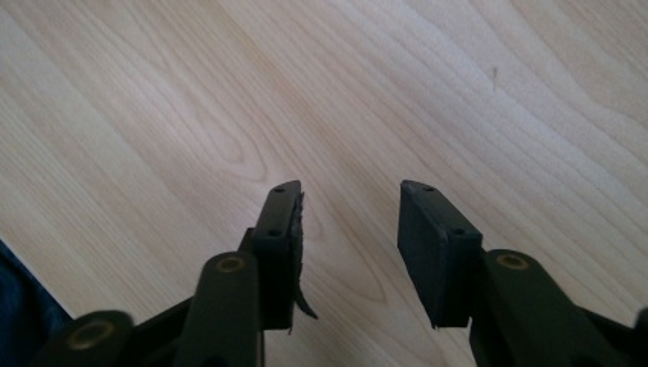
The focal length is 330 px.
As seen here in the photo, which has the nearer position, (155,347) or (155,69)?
(155,347)

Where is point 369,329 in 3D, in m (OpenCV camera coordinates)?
(0.021, 0.066, 0.149)

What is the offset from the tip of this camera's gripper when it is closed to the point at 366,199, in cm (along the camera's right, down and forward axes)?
(1.0, 0.1, 3.4)

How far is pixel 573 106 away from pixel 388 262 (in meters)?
0.10

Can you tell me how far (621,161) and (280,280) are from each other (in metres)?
0.15

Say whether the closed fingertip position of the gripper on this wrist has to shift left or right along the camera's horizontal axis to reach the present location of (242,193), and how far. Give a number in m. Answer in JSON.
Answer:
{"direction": "left", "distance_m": 0.046}

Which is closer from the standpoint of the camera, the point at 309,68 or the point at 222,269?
the point at 222,269

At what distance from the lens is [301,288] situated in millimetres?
151

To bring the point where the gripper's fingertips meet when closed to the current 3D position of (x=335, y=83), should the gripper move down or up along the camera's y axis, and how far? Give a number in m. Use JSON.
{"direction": "up", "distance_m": 0.050}

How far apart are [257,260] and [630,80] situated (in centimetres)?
16.3

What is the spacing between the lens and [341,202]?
0.15 metres

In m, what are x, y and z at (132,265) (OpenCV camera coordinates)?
(-0.091, 0.039, 0.158)

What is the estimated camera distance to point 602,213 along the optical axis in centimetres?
13.7

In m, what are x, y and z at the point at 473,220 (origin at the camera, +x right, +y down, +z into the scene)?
(0.064, 0.016, 0.143)

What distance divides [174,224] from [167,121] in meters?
0.05

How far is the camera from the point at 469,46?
0.456 feet

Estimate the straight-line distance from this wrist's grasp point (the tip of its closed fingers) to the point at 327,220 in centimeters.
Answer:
3.8

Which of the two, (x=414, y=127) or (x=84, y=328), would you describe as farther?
(x=414, y=127)

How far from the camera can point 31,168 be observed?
160mm

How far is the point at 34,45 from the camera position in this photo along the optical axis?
15.7 cm

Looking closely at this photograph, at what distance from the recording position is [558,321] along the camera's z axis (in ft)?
0.17

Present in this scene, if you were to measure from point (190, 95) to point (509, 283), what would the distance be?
14.3cm

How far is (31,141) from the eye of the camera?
16.0 centimetres

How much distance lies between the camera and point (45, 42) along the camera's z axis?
0.16 meters

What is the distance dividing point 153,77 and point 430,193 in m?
0.13
